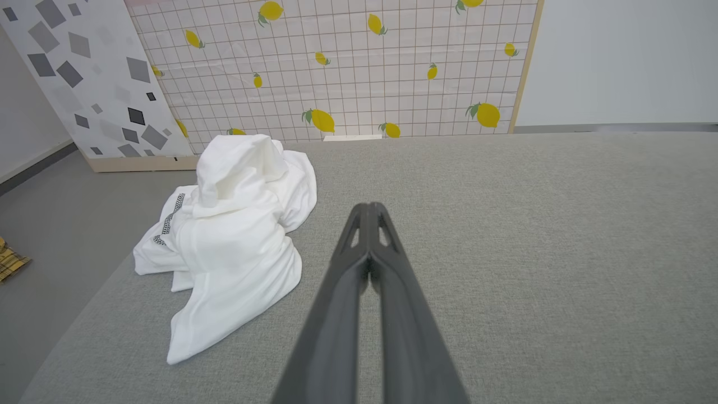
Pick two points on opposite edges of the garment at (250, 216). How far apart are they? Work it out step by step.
Real size: about 26.1 cm
Edges: (170, 326), (298, 152)
Size in pixels = sqrt((298 - 170)^2 + (326 - 152)^2) = 216 px
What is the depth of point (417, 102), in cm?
94.0
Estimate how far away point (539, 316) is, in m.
0.220
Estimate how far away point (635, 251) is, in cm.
25.5
